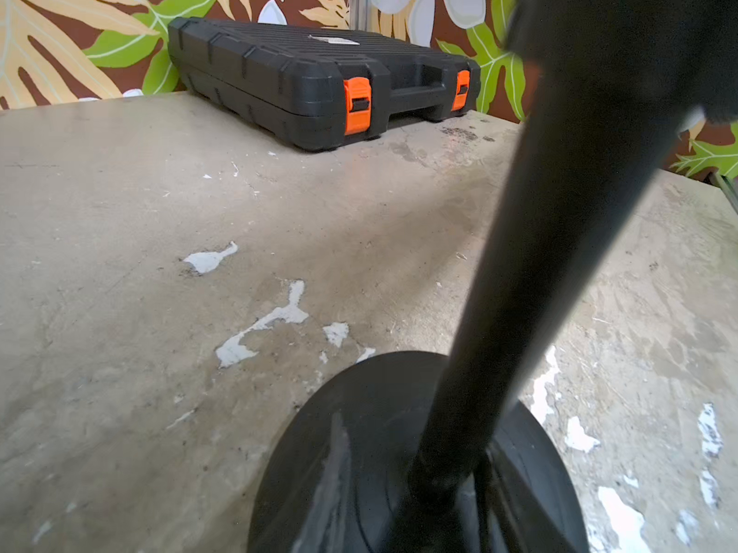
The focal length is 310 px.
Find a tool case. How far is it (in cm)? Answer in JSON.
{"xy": [315, 84], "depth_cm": 29.1}
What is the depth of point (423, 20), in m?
0.64
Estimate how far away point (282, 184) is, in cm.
27.6
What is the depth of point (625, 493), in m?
0.13
